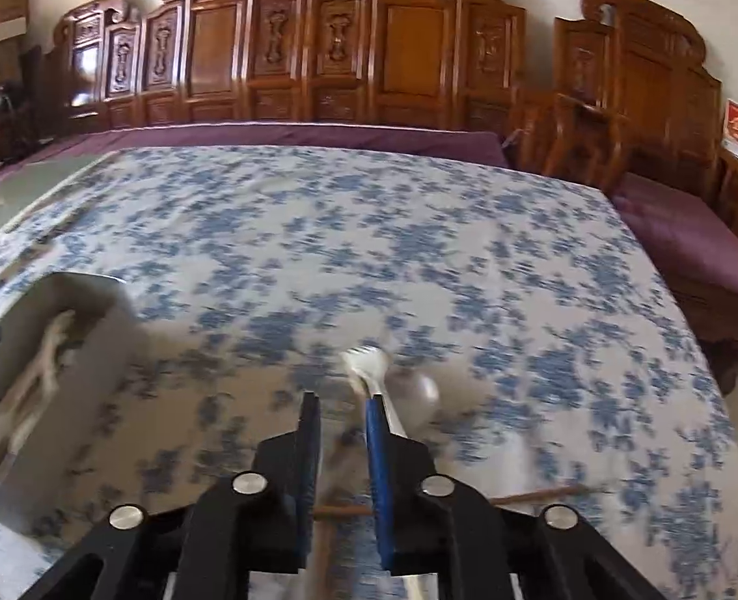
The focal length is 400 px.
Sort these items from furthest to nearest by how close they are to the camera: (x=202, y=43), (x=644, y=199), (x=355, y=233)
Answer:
(x=202, y=43) → (x=644, y=199) → (x=355, y=233)

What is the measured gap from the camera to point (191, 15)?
111.0 centimetres

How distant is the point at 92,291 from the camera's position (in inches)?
11.34

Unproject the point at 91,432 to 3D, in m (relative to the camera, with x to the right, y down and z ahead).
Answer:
(-0.196, 0.094, 0.224)

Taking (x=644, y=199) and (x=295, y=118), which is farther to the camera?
(x=295, y=118)

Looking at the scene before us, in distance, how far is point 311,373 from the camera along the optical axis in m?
0.28

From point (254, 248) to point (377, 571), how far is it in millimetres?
330

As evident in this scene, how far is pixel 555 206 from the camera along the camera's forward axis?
539 millimetres

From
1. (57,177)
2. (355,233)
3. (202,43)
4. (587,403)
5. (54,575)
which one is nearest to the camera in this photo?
(54,575)

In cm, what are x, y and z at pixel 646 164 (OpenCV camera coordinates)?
(95.4, -46.1, 107.3)

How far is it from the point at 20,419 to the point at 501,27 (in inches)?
56.19

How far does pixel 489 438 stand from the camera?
249 millimetres

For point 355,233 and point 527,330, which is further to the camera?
point 355,233

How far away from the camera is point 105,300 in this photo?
290 mm

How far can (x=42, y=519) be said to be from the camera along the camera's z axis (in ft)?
0.54

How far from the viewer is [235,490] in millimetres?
70

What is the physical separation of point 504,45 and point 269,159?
0.92 m

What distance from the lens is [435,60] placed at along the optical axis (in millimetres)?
1093

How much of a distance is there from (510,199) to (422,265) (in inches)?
9.36

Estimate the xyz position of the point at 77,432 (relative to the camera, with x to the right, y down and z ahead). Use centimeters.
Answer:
(-19.7, 9.0, 20.9)

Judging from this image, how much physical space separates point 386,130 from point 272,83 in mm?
452

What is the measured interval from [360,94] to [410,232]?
3.094 ft
